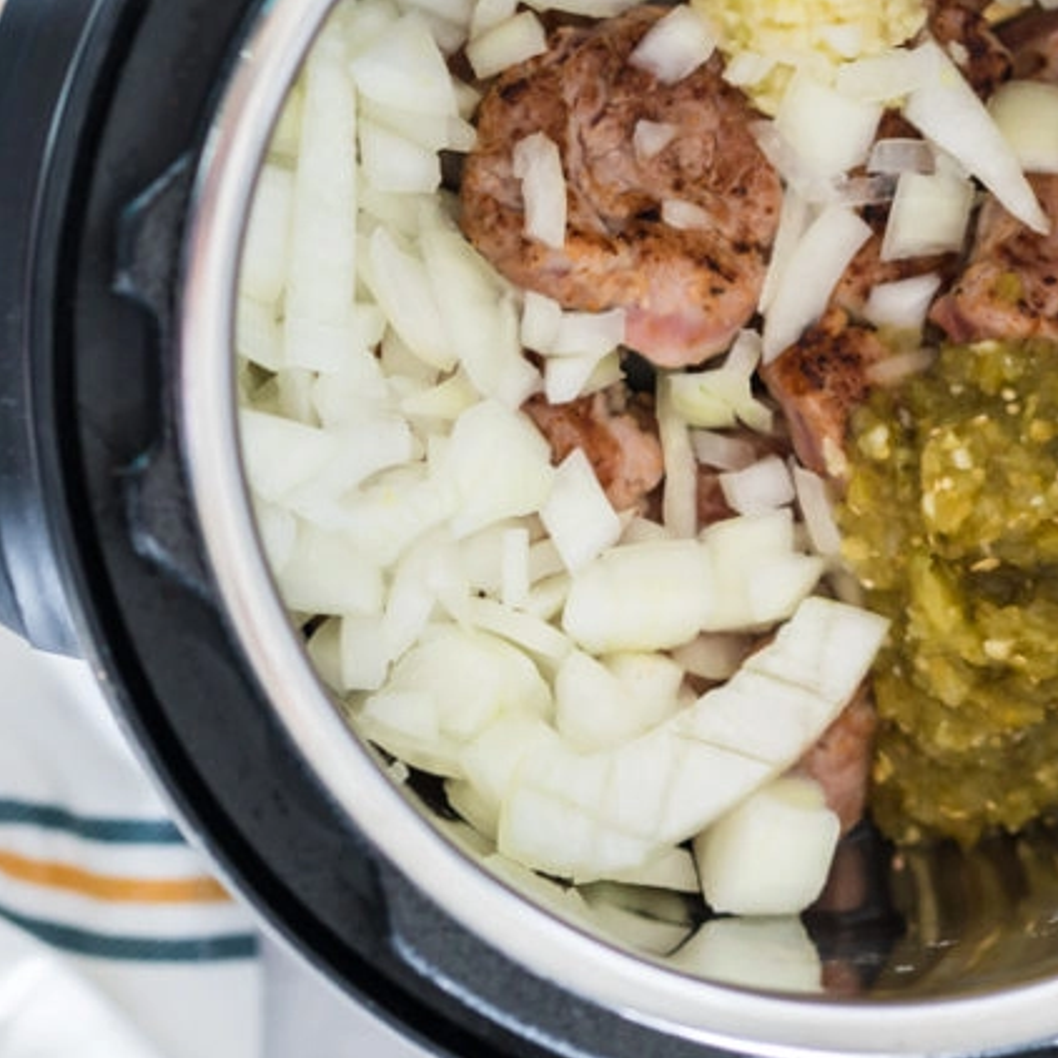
**Depth estimate for the chopped onion at (324, 216), please. I need it in cm. Number only.**
54.6

**How far away from the viewer does the seasoned pork piece at (628, 194) sit (cm)? Number only.**
56.6

**Need depth of the diced onion piece at (690, 753) from the camera. I need it in cm. Number only.**
56.6

**Estimate the camera's range to pixel (307, 399). I need it in cm. Number only.**
54.9

